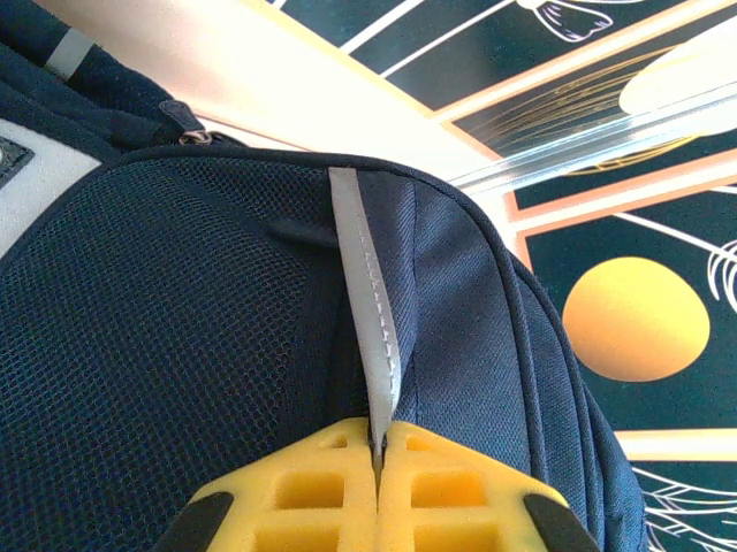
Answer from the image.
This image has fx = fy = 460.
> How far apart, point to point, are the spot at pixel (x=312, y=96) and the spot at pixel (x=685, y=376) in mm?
The straight-line distance between the spot at pixel (x=312, y=96) and the spot at pixel (x=685, y=376) is 601 millimeters.
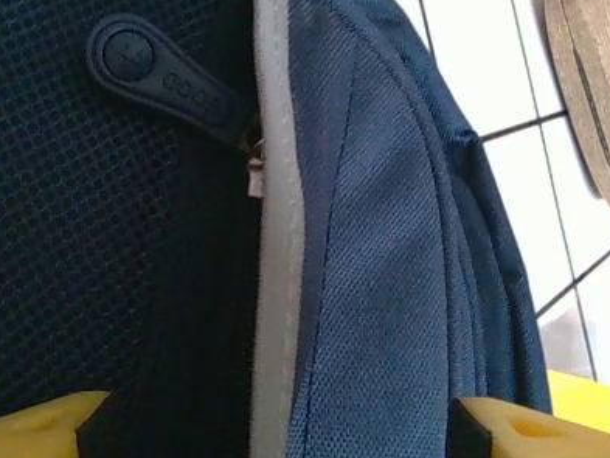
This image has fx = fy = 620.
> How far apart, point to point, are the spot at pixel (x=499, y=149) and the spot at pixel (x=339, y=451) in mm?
The straight-line distance between the spot at pixel (x=499, y=149) and the spot at pixel (x=339, y=451) is 258 millimeters.
